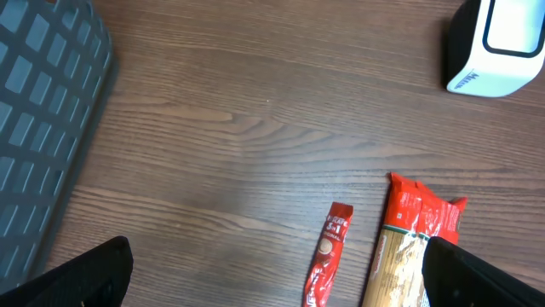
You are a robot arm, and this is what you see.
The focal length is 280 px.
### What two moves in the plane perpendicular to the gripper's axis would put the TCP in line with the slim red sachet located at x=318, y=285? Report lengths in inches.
right by 2.0 inches, down by 7.6 inches

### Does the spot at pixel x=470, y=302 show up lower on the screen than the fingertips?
yes

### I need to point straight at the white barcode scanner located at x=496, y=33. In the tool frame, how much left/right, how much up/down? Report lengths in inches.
right by 10.2 inches, up by 2.3 inches

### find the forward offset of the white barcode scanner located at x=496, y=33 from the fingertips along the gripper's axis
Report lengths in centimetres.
27.6 centimetres

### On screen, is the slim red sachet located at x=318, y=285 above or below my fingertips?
below

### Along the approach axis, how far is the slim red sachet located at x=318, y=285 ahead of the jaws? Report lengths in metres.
0.140 metres

